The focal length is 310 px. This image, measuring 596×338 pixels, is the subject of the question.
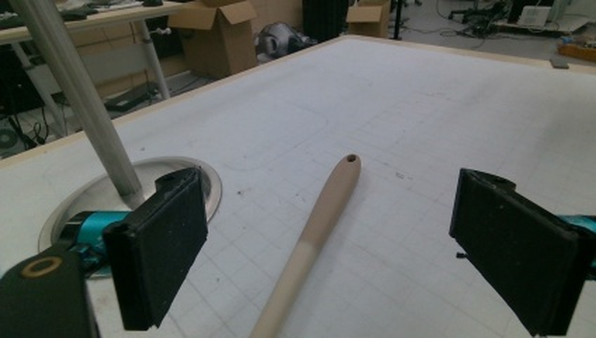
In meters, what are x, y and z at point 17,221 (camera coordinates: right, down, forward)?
(-0.245, 0.046, 0.265)

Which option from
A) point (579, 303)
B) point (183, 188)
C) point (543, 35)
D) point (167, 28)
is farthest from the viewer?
point (543, 35)

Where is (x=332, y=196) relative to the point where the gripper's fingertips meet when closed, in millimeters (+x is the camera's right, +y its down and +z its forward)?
(17, 14, 126)

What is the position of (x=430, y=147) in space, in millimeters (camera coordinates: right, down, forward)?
(136, -22, 313)

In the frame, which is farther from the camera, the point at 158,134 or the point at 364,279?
the point at 158,134

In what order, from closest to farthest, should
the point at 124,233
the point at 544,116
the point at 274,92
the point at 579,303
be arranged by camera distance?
the point at 124,233
the point at 579,303
the point at 544,116
the point at 274,92

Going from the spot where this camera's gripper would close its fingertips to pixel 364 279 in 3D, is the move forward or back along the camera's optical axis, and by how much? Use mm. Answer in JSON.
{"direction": "forward", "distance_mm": 83}

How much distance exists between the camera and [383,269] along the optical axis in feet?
0.660

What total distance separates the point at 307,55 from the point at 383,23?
2.329 metres

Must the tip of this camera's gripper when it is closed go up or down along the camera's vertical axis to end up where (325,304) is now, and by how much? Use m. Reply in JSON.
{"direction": "down", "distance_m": 0.075}

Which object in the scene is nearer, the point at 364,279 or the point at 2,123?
the point at 364,279

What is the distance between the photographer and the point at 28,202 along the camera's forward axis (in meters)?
0.285

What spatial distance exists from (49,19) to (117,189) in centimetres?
12.8

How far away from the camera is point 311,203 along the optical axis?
257 millimetres

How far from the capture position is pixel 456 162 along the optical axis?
0.289 metres

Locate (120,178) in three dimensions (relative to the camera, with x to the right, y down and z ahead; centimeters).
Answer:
(-14.2, 0.7, 24.3)

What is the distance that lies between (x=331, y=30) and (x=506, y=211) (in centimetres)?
306.6

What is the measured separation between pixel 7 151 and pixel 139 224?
1815 mm

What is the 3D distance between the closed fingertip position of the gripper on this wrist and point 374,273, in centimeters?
11.3

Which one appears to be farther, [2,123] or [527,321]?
[2,123]

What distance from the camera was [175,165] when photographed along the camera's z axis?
31.0 cm

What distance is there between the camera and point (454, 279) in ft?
0.631

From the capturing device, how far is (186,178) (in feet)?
0.286

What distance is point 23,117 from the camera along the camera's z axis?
6.722ft

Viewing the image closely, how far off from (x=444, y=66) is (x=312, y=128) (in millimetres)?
290

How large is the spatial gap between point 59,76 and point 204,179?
5.30 inches

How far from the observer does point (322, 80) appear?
48.5 cm
